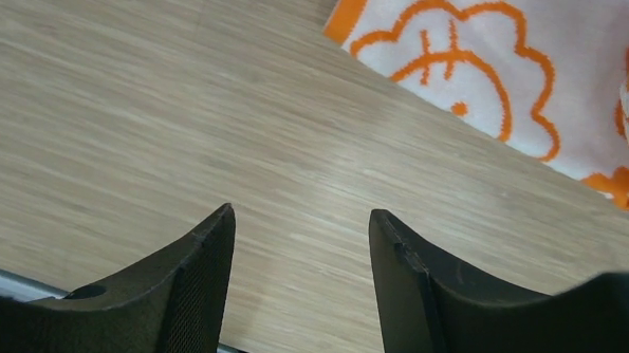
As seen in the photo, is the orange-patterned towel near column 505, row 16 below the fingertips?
No.

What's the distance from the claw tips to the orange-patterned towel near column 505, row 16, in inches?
8 inches.

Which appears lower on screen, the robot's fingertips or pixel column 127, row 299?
Pixel column 127, row 299.

